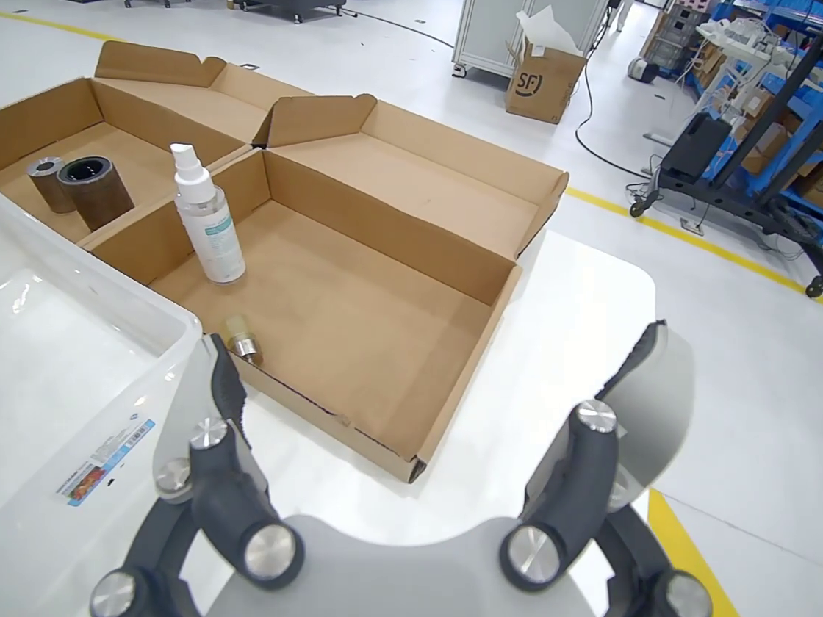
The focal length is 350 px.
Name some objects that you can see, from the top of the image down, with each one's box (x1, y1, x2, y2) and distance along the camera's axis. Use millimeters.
- cardboard box with paper: [506, 6, 586, 124]; 1986 mm
- open cardboard box: [87, 95, 567, 481]; 412 mm
- white spray bottle: [170, 143, 245, 284]; 287 mm
- brown metal cylinder: [57, 156, 134, 231]; 332 mm
- brown metal cylinder: [26, 156, 76, 214]; 348 mm

